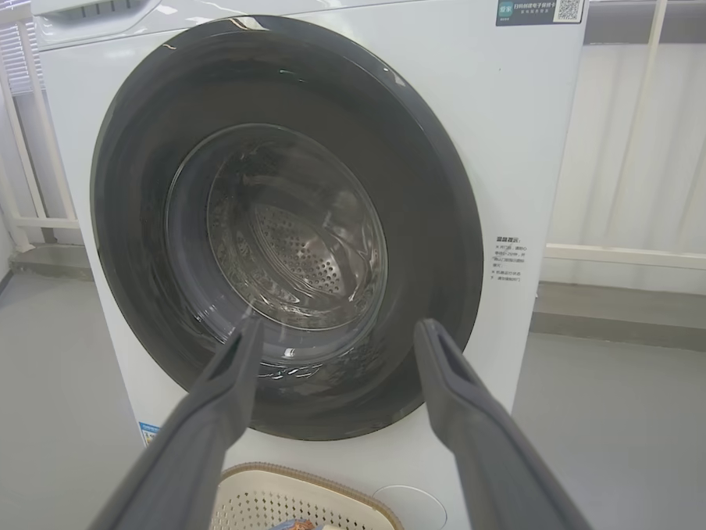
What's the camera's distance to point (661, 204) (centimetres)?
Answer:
Roughly 121.5 centimetres.
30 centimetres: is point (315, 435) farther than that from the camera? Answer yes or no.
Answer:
yes
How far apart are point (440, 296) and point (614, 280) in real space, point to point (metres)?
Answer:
1.300 metres or so.
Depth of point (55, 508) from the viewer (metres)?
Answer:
That's 0.615 metres.
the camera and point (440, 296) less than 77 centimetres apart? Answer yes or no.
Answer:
yes
